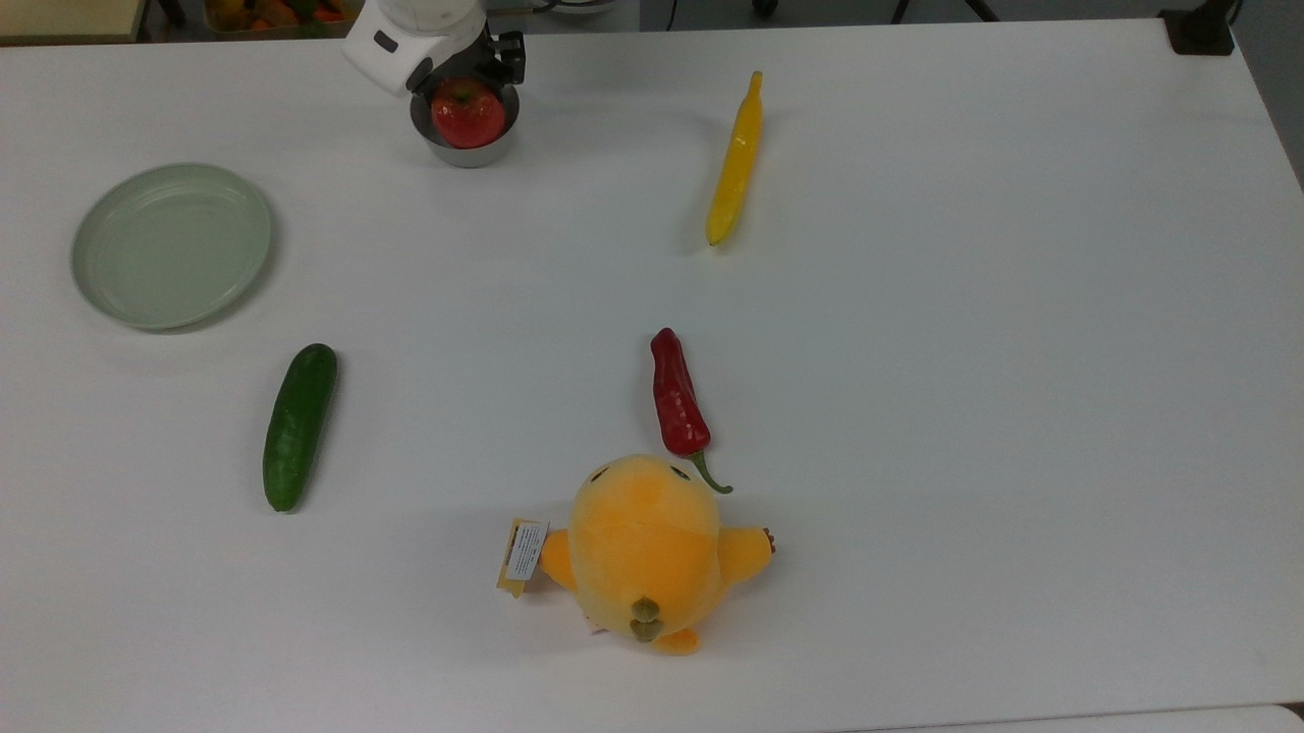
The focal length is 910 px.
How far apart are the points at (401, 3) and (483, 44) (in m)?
0.127
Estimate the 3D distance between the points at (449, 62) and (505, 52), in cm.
7.9
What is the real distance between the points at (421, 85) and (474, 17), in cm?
16.4
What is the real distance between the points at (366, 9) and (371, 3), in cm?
0.7
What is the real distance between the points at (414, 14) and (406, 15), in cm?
0.8
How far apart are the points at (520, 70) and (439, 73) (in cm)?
9.6
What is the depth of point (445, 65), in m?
0.821
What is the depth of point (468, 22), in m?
0.758
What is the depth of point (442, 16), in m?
0.731
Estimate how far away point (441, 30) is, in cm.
74.5
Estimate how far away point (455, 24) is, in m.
0.747
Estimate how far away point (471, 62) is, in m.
0.833
